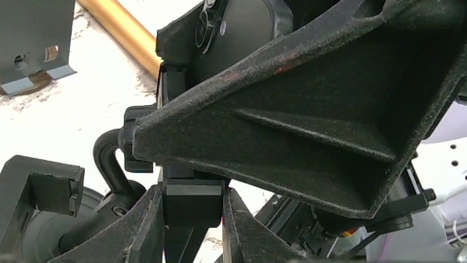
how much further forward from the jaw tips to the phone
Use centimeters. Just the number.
4.7
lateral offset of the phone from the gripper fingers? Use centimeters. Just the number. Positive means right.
+1.5
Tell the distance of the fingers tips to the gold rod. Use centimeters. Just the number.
33.0
